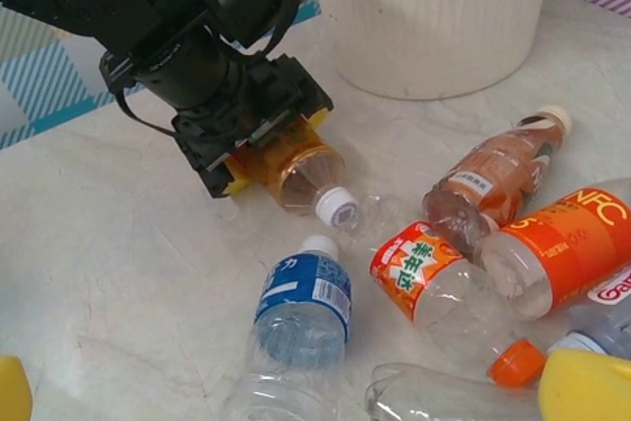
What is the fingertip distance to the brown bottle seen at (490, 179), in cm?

29.9 cm.

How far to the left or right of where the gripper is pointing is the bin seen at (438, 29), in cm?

14.2 cm right.

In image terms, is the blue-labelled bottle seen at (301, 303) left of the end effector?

No.

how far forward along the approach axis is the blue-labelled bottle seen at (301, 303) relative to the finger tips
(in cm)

17.9 cm.

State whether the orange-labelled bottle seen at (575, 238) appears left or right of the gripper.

Right.

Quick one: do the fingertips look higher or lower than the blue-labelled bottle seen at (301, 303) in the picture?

Lower.

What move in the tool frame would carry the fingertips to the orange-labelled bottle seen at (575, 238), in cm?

17.8 cm right; 9.0 cm down; 19.4 cm forward.

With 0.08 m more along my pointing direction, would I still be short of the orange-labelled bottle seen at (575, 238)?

Yes.

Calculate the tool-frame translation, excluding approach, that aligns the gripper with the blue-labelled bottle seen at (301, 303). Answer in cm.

1.4 cm right; 12.7 cm down.

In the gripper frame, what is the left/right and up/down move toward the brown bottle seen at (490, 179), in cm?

14.5 cm right; 7.8 cm down.

